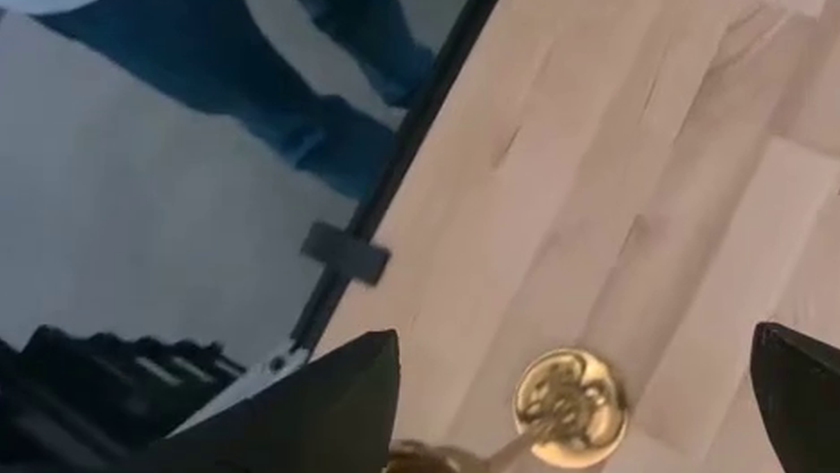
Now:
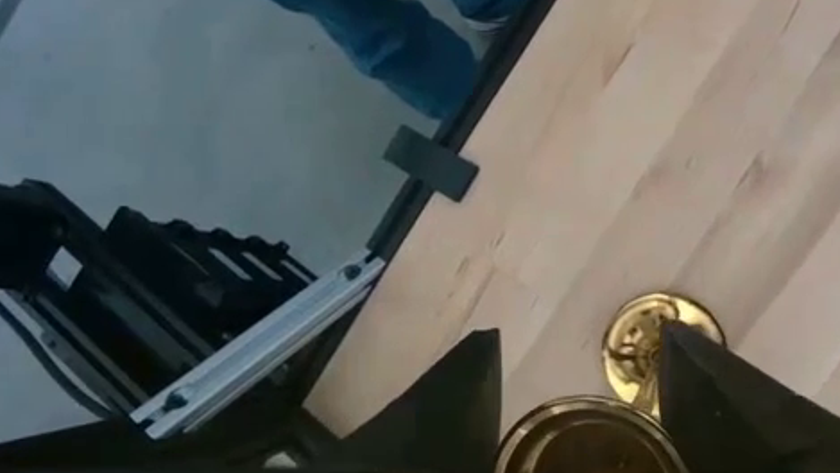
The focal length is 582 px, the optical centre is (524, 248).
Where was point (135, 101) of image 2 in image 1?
[59, 214]
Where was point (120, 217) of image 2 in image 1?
[39, 337]
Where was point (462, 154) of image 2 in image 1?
[374, 242]
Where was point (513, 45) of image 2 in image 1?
[412, 138]
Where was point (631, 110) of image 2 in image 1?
[523, 186]
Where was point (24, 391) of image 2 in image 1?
out of view
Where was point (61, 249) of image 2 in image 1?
out of view
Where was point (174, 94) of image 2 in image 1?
[101, 203]
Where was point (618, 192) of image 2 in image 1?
[520, 261]
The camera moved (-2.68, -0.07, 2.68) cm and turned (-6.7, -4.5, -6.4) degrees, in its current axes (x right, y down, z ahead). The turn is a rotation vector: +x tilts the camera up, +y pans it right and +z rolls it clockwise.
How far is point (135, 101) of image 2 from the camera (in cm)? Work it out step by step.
Match in image 1: (59, 214)
Lens distortion: small
Corrected for the turn = (59, 214) rotated by (6.7, 4.5, 6.4) degrees = (132, 101)
Shift in x = 132 - 135 = -3 px, too small to triangulate
Depth by eye ≈ 138.0 cm
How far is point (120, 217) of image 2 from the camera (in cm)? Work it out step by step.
Match in image 1: (39, 337)
Lens distortion: small
Corrected for the turn = (39, 337) rotated by (6.7, 4.5, 6.4) degrees = (111, 217)
Shift in x = 111 - 120 = -9 px, too small to triangulate
Depth by eye ≈ 43.0 cm
